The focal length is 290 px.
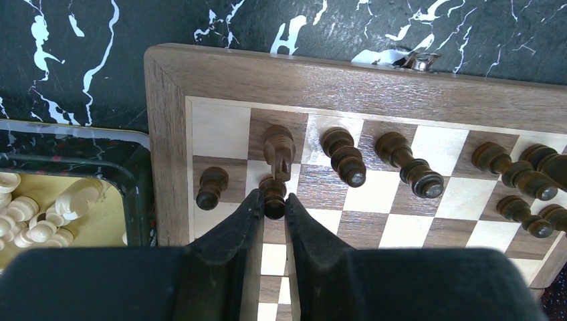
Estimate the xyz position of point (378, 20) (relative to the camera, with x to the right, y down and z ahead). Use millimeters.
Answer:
(55, -78, 157)

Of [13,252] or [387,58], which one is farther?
[13,252]

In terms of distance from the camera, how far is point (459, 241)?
195 millimetres

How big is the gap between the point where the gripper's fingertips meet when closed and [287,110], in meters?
0.046

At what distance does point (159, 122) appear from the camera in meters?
0.153

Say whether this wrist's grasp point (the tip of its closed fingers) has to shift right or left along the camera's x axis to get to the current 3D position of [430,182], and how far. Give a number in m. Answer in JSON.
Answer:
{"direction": "right", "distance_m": 0.067}

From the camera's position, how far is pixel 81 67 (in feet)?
0.535

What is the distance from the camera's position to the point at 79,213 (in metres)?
0.161

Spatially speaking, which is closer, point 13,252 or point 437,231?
point 437,231

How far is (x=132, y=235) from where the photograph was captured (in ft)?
0.489

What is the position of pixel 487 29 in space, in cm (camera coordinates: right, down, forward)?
(11.8, -7.5, 16.1)

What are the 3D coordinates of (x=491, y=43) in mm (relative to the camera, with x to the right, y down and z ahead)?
(123, -69, 164)

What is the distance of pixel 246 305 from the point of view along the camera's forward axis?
72 mm

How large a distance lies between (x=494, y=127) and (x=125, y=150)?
206 mm

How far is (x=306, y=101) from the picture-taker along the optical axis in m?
0.151

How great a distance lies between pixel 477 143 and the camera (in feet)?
0.539

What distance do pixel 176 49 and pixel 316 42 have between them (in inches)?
2.96

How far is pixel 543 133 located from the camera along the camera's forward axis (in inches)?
6.41

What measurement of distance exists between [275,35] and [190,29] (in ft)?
0.153

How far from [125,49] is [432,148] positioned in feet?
0.597

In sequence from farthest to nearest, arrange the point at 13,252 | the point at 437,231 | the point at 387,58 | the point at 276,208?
the point at 13,252, the point at 437,231, the point at 387,58, the point at 276,208

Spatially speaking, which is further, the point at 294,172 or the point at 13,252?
the point at 13,252

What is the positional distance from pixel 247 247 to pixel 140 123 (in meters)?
0.136

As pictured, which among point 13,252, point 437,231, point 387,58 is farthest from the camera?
point 13,252

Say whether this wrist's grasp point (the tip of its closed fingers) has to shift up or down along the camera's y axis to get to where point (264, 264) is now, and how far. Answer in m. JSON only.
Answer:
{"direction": "down", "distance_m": 0.052}

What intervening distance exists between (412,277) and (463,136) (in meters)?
0.161

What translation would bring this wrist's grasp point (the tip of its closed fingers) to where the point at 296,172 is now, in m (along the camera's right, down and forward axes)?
(0.013, -0.012, 0.019)
